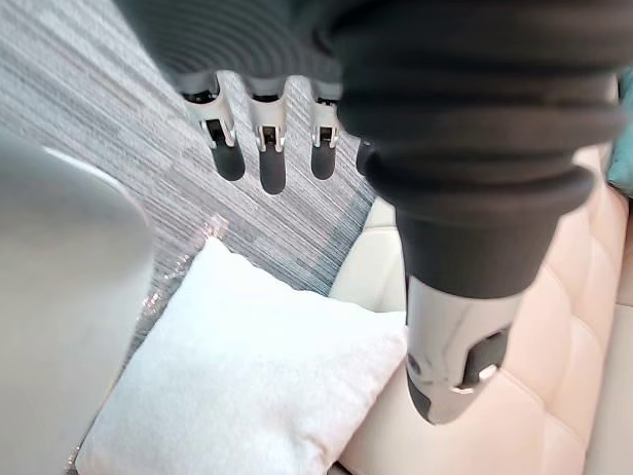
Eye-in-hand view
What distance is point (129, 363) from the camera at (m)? 0.49 m
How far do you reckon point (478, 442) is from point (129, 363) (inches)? 20 in
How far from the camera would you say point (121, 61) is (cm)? 56 cm
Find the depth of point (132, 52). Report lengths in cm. 57 cm
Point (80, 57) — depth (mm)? 531 mm
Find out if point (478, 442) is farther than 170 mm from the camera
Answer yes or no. yes
